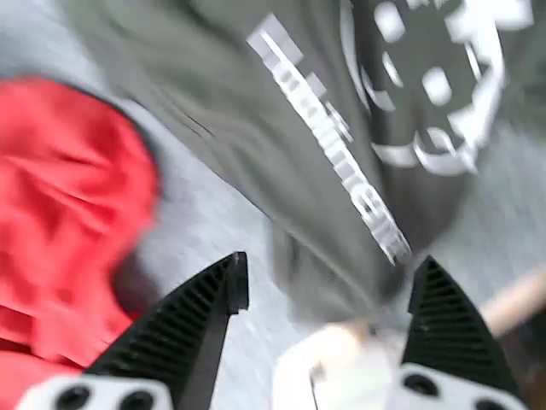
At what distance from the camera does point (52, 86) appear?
Approx. 9.0 inches.
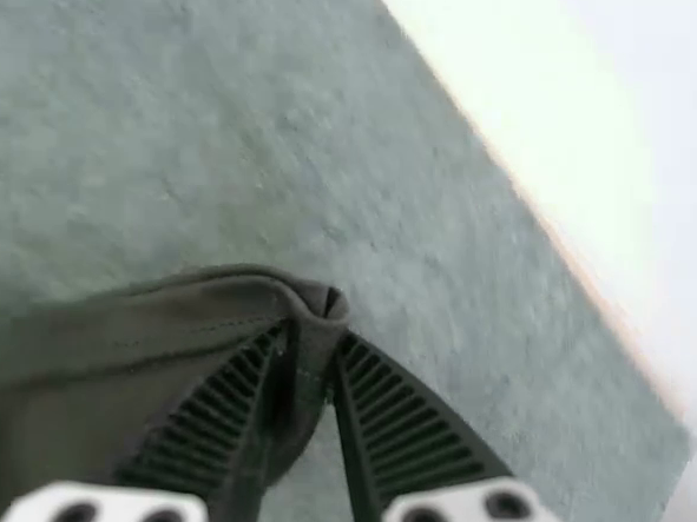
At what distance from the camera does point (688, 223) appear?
Approx. 9.9 inches.
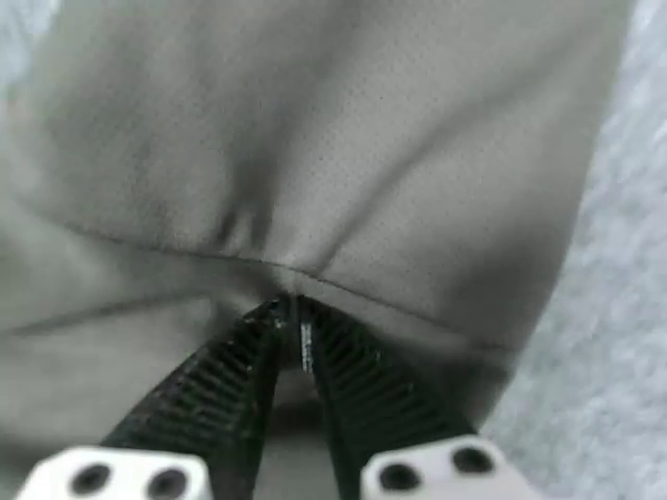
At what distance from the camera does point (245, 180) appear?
Approx. 4.1 inches.
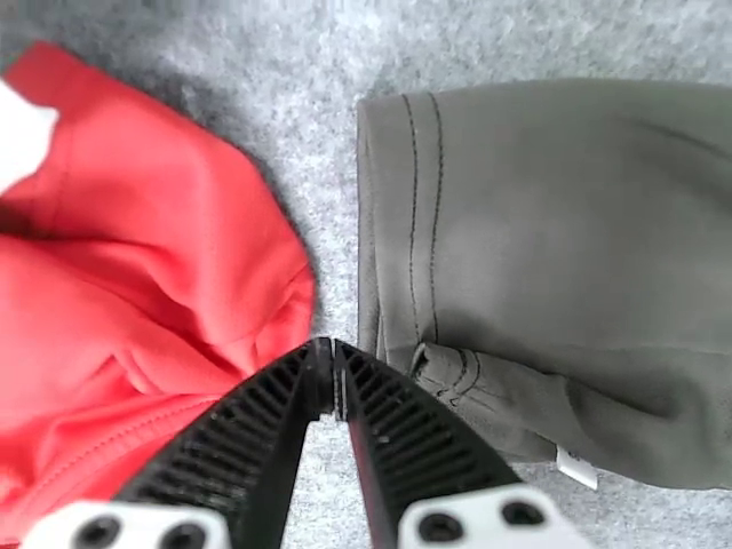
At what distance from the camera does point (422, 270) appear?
Approx. 6.3 inches.
